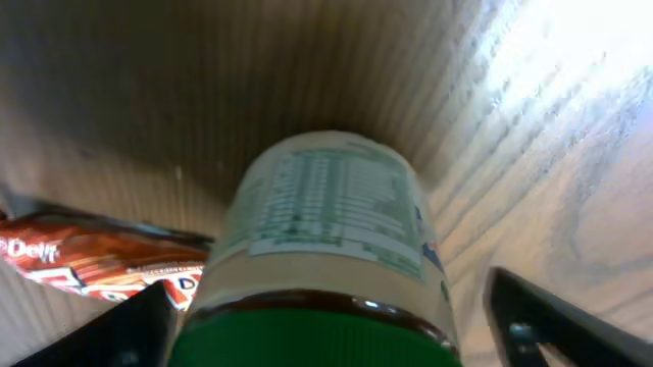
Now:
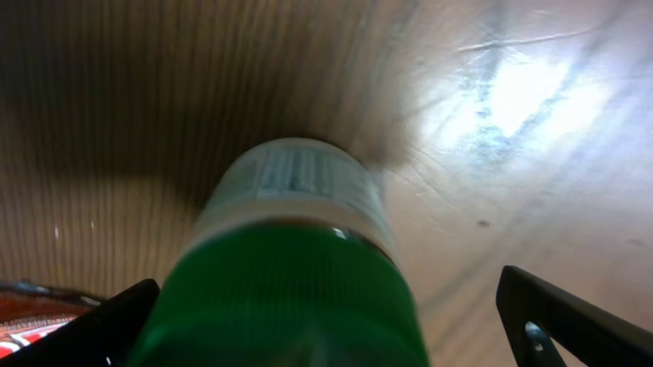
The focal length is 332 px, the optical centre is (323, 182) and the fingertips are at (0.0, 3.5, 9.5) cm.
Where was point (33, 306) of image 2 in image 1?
[158, 250]
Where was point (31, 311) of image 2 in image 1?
[159, 256]
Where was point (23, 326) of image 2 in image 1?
[156, 272]
